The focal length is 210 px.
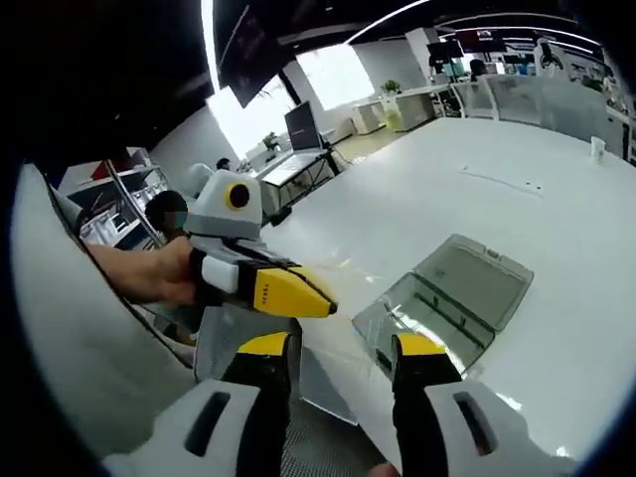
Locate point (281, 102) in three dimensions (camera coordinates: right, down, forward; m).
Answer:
(-1.048, -2.777, 3.396)

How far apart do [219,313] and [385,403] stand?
0.890 feet

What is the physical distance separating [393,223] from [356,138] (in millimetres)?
4620

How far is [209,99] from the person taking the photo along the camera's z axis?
106.58 inches

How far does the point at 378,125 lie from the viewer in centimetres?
421.5

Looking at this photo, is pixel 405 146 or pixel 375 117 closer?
pixel 405 146

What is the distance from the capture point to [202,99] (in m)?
2.636

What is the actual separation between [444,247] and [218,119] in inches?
169.45

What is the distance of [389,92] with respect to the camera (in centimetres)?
347.4

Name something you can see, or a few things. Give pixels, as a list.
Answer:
- white bench (516,218)
- clear fixture (452,298)
- clear divider (333,373)

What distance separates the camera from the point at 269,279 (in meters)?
0.113

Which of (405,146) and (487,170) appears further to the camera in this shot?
(405,146)

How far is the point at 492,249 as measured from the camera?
0.292 metres

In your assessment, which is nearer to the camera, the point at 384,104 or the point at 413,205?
the point at 413,205

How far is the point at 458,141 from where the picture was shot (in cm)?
65.4

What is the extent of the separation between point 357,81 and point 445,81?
2.101m

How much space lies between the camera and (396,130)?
143.90 inches

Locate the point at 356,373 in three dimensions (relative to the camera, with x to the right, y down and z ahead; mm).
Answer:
(31, 187, 258)
